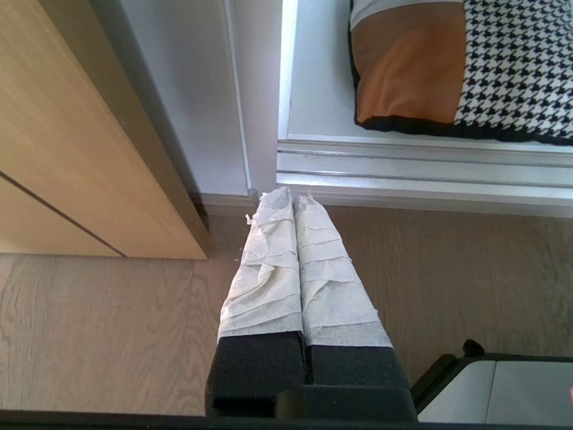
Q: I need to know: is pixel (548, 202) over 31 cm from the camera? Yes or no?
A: Yes
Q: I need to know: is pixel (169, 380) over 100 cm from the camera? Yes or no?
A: No
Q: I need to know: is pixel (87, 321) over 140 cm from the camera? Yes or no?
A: No
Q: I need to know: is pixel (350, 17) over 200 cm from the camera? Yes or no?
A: No
